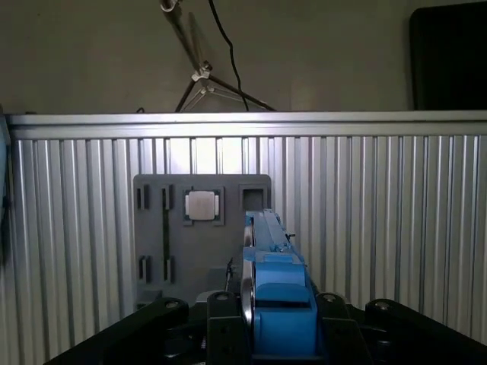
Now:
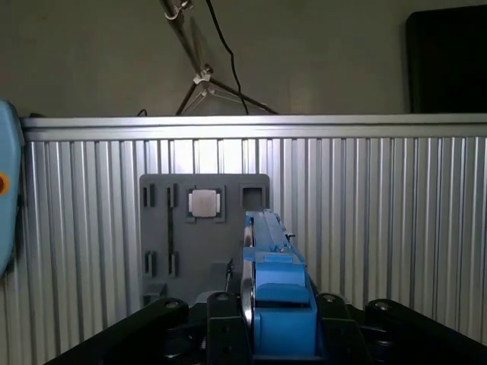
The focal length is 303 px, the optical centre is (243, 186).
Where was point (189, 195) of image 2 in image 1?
[186, 196]
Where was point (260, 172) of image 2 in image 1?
[261, 172]
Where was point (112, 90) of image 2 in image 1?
[109, 89]
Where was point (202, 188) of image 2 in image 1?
[199, 190]
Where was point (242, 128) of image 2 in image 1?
[242, 125]
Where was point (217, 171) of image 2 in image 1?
[215, 171]
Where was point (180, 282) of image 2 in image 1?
[176, 288]
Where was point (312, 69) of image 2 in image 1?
[313, 67]
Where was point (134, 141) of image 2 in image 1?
[127, 139]
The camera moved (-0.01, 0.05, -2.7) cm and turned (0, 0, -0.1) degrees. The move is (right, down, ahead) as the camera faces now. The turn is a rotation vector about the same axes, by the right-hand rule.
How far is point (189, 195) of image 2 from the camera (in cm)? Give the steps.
In image 1: (186, 196)
Lens distortion: small
Corrected for the turn = (186, 196) rotated by (0, 0, 0.1) degrees = (186, 196)
Disparity in x = 186 - 189 = -3 px, too small to triangulate
Depth ≈ 47.4 cm
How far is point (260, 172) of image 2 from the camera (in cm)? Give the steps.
In image 1: (261, 172)
Lens distortion: small
Corrected for the turn = (261, 172) rotated by (0, 0, 0.1) degrees = (261, 172)
Disparity in x = 261 - 260 = 1 px, too small to triangulate
Depth ≈ 49.2 cm
